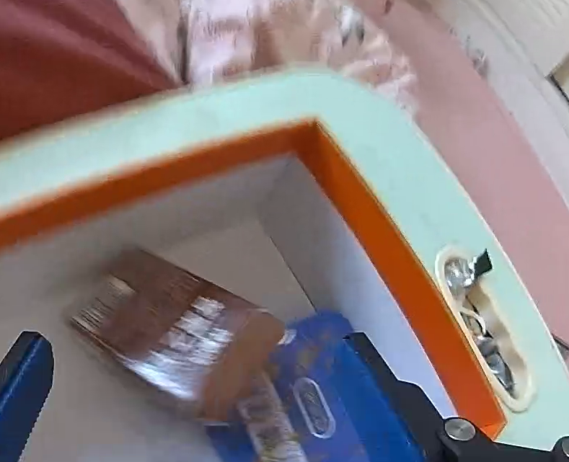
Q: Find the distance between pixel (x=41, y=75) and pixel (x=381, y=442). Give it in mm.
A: 195 millimeters.
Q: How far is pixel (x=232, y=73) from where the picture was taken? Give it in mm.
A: 361 millimeters.
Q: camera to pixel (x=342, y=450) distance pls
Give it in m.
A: 0.146 meters.
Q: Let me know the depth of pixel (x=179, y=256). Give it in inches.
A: 6.7 inches.
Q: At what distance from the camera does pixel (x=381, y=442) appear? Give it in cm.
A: 8.4 centimeters.
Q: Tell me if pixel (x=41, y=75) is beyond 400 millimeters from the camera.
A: No.
